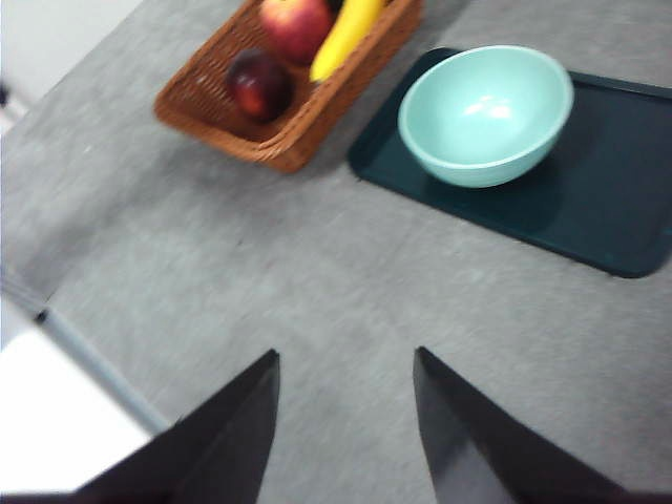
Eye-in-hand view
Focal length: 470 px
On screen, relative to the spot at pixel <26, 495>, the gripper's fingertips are higher.
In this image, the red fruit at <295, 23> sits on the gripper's left.
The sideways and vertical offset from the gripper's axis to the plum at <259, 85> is 8 cm to the left and 6 cm up.
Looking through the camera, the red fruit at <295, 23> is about 48 cm away.
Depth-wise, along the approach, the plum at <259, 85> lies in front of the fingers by 38 cm.
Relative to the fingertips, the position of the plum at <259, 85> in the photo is higher.
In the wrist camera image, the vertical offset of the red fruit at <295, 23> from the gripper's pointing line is 11 cm up.
